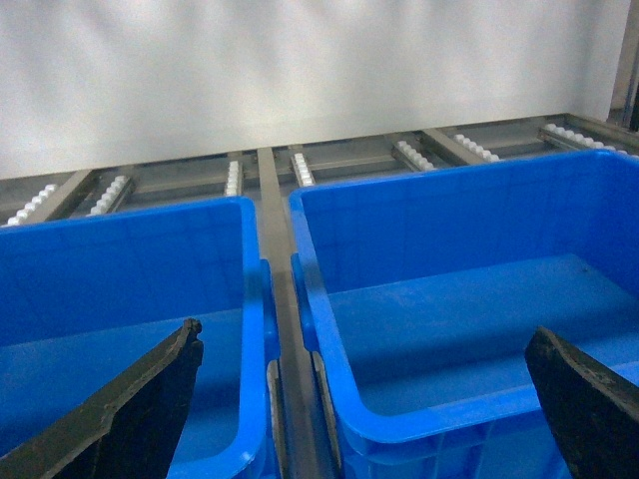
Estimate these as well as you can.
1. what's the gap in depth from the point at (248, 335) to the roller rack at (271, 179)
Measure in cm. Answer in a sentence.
The depth of the roller rack at (271, 179) exceeds that of the point at (248, 335) by 61.6 cm.
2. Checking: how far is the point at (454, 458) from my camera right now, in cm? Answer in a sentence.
Seen from the camera, the point at (454, 458) lies at a depth of 22.7 cm.
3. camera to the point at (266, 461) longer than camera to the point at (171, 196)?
No.
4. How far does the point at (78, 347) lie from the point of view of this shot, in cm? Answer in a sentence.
The range from the camera to the point at (78, 347) is 48.8 cm.
